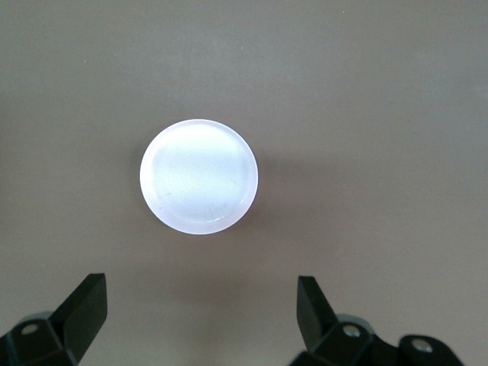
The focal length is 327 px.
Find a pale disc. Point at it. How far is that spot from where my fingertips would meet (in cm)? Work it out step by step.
Where the fingertips would meet: at (204, 283), depth ≈ 16.4 cm
Pale disc: at (200, 176), depth ≈ 52.6 cm
Forward = object depth - fingertip depth = 52.6 - 16.4 = 36.2 cm
Right of the fingertips ≈ -3.1 cm
Down from the fingertips ≈ -4.1 cm
Straight-line distance = √(forward² + right² + down²) = √(36.2² + (-3.1)² + (-4.1)²) = 36.6 cm
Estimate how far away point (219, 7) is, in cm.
48.3
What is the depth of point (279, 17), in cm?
48.6
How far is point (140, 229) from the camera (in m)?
0.54
